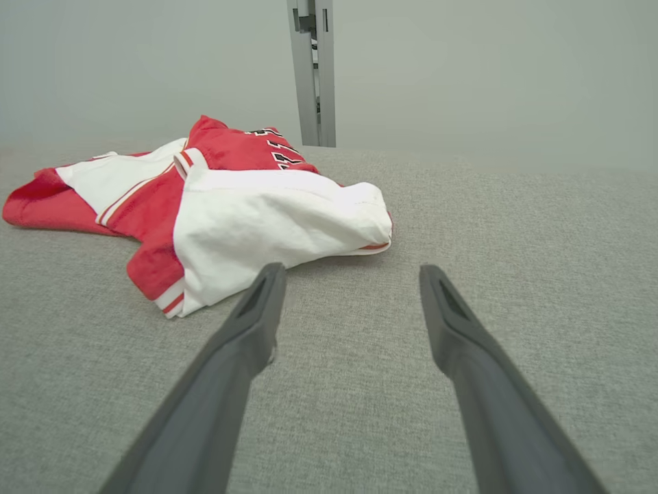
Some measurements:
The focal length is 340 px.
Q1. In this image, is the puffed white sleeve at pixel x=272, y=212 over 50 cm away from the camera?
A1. no

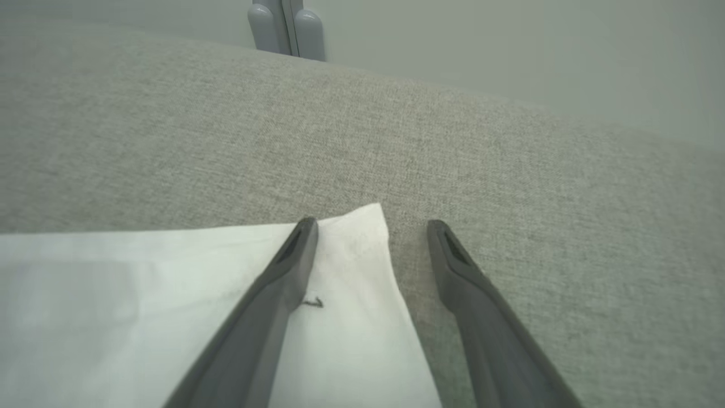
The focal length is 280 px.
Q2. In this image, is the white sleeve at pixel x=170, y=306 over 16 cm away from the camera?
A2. no

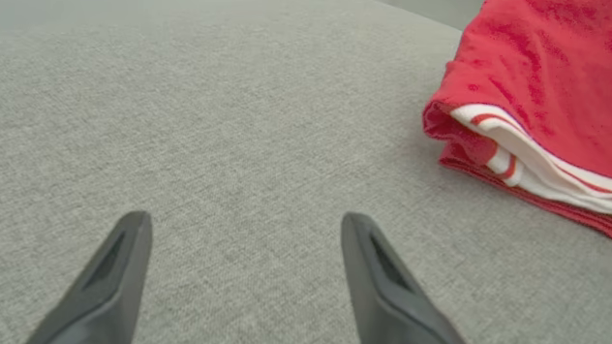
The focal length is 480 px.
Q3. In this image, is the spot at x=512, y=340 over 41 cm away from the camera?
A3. no

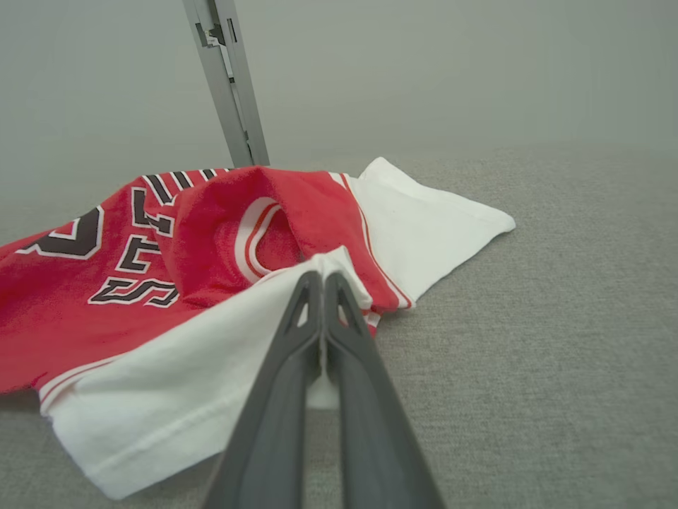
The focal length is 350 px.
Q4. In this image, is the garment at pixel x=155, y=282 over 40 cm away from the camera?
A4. no

